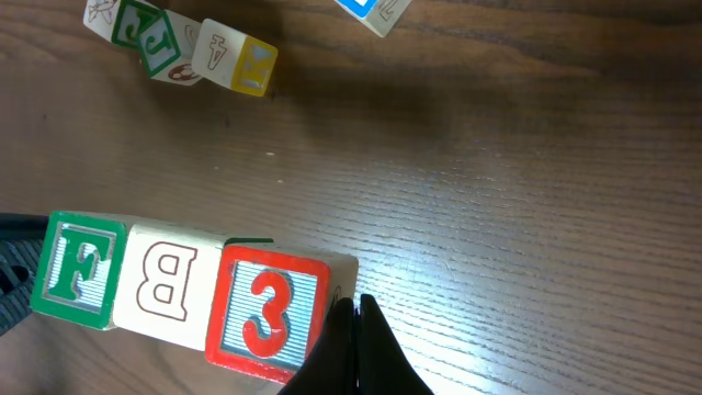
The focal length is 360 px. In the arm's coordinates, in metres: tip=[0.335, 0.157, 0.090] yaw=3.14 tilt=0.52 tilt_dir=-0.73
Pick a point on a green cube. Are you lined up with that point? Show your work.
Green cube: pixel (81, 258)
Spot straight below the gripper: (423, 245)
Gap right in the image ≈ -0.074 m
Gap up in the image ≈ 0.016 m, after correcting for the viewing angle (in raw pixels, the point is below the landing spot)
Image right, in the arm's axes = (cos(yaw), sin(yaw)) = (cos(3.14), sin(3.14)) = (-1.000, 0.002)
Image up, in the arm's axes = (-sin(yaw), cos(yaw)) = (-0.002, -1.000)
Move = gap right × image right + gap up × image up = -0.074 × (-1.000, 0.002) + 0.016 × (-0.002, -1.000) = (0.074, -0.016) m
Target = tip + move = (0.335, 0.157) + (0.074, -0.016) = (0.409, 0.141) m
Distance to move = √(0.074² + (-0.016)²) = 0.076 m
Lined up (within 0.02 m)? 0.076 ≥ 0.02, so no
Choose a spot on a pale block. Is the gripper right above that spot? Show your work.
Pale block: pixel (235, 58)
Spot straight below the gripper: (423, 245)
Gap right in the image ≈ -0.091 m
Gap up in the image ≈ 0.097 m
Image right, in the arm's axes = (cos(yaw), sin(yaw)) = (cos(3.14), sin(3.14)) = (-1.000, 0.002)
Image up, in the arm's axes = (-sin(yaw), cos(yaw)) = (-0.002, -1.000)
Move = gap right × image right + gap up × image up = -0.091 × (-1.000, 0.002) + 0.097 × (-0.002, -1.000) = (0.091, -0.097) m
Target = tip + move = (0.335, 0.157) + (0.091, -0.097) = (0.426, 0.060) m
Distance to move = √(0.091² + (-0.097)²) = 0.133 m
Lined up (within 0.02 m)? 0.133 ≥ 0.02, so no
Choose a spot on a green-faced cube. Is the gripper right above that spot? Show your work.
Green-faced cube: pixel (169, 33)
Spot straight below the gripper: (423, 245)
Gap right in the image ≈ -0.138 m
Gap up in the image ≈ 0.116 m
Image right, in the arm's axes = (cos(yaw), sin(yaw)) = (cos(3.14), sin(3.14)) = (-1.000, 0.002)
Image up, in the arm's axes = (-sin(yaw), cos(yaw)) = (-0.002, -1.000)
Move = gap right × image right + gap up × image up = -0.138 × (-1.000, 0.002) + 0.116 × (-0.002, -1.000) = (0.138, -0.116) m
Target = tip + move = (0.335, 0.157) + (0.138, -0.116) = (0.473, 0.041) m
Distance to move = √(0.138² + (-0.116)²) = 0.180 m
Lined up (within 0.02 m)? 0.180 ≥ 0.02, so no
